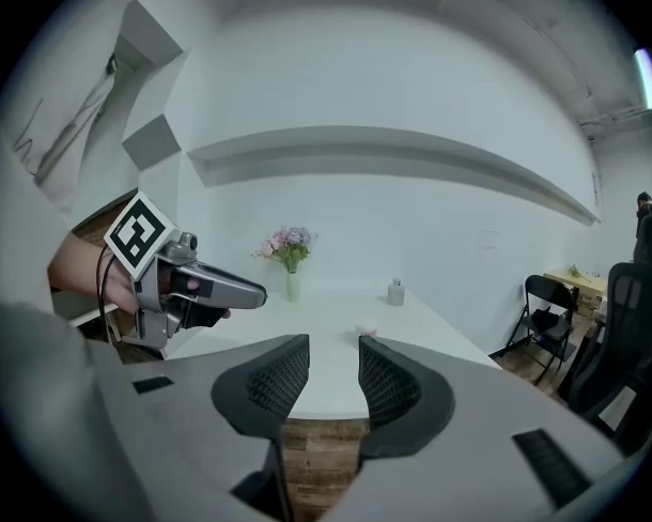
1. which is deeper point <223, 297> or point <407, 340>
point <407, 340>
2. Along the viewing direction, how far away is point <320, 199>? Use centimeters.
73.9
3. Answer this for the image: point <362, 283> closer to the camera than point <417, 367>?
No
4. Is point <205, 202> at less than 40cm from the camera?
No
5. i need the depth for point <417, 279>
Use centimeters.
78.2
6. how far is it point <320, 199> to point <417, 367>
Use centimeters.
76.2
